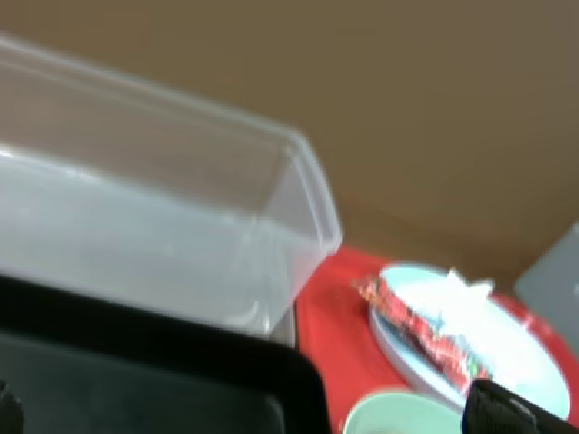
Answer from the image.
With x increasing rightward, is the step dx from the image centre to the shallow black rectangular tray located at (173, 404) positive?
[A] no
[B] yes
[A] no
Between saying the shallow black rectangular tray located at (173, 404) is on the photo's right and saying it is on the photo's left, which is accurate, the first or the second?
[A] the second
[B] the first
[A] the second
